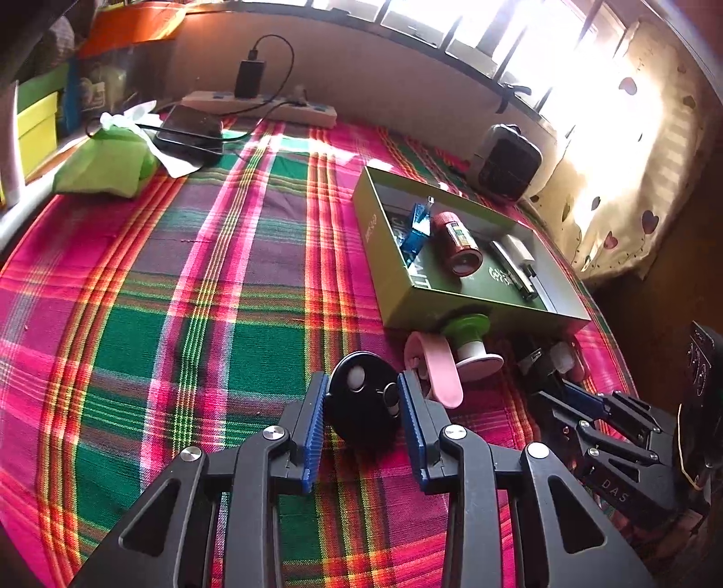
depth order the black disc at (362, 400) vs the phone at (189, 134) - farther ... the phone
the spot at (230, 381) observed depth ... 11.5 cm
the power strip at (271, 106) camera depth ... 32.5 cm
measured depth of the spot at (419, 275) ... 20.5 cm
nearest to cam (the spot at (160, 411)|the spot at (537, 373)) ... the spot at (160, 411)
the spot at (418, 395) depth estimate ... 10.0 cm
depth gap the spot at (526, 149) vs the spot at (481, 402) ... 19.8 cm
